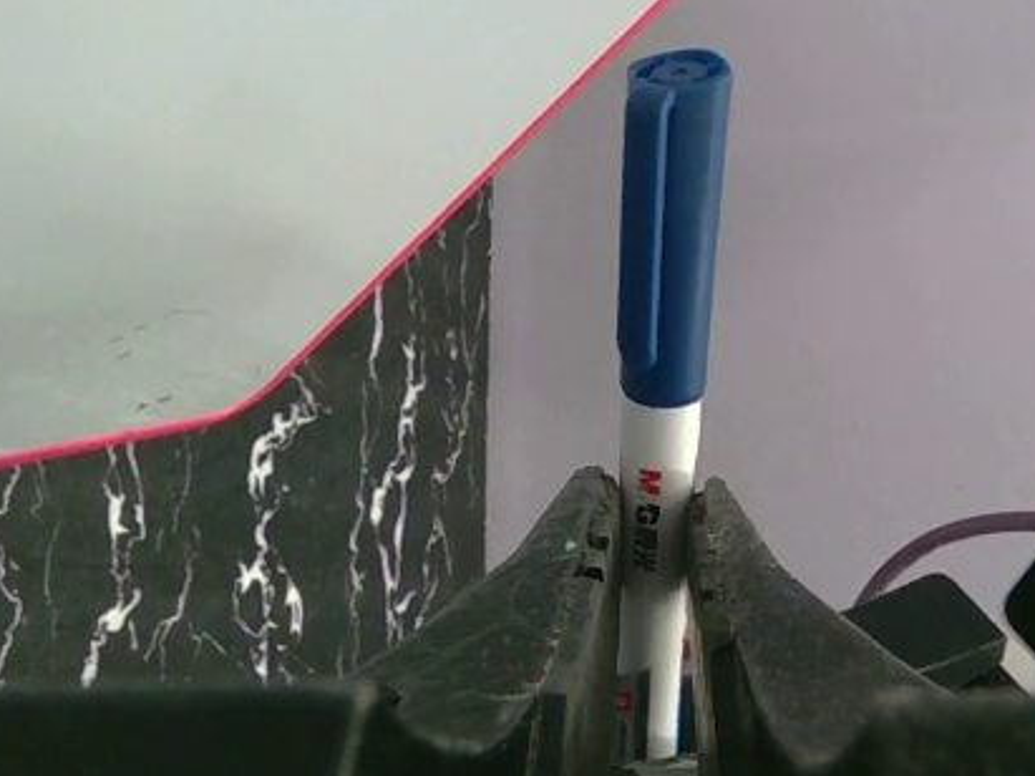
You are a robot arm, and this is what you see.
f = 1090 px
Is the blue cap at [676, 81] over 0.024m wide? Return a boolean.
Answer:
False
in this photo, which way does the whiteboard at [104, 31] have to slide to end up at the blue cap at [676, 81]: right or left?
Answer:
Right.
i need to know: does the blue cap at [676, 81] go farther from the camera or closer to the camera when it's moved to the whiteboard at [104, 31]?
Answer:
Farther.
